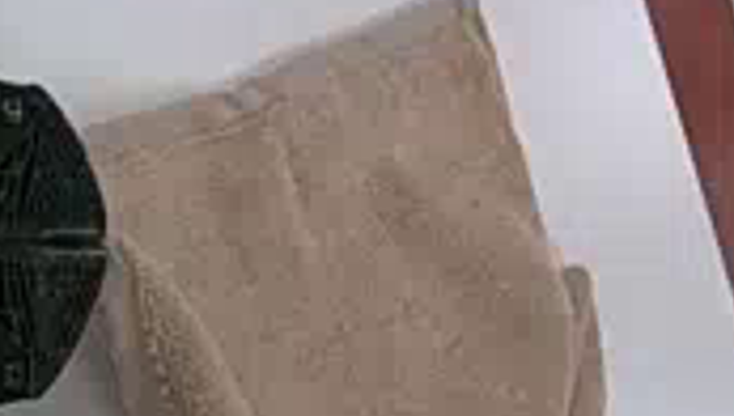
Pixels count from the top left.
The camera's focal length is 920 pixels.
From where this photo was taken, how far away is the towel seen at [362, 312]?
[a] 34.6 centimeters [b] 59.3 centimeters
Answer:
a
I need to know if the spot at pixel [485, 78] is closer than 97 centimeters to the camera.
[a] Yes [b] No
Answer:
a
Which one is more in the foreground, the spot at pixel [70, 44] or the spot at pixel [731, 154]?
[a] the spot at pixel [731, 154] [b] the spot at pixel [70, 44]
Answer:
b
how far the spot at pixel [532, 14] from the towel seen at [362, 312]
[a] 22.3 centimeters [b] 2.7 centimeters [c] 5.5 centimeters [d] 11.0 centimeters
Answer:
a
What's the as-the-crow-flies distance from the spot at pixel [731, 154] to the spot at pixel [485, 78]?
[a] 380.3 centimeters [b] 262.3 centimeters
Answer:
b
If you measured straight from the spot at pixel [337, 392] to the spot at pixel [719, 231] with a ruler, what would you get?
[a] 261.4 centimeters [b] 142.7 centimeters
Answer:
a
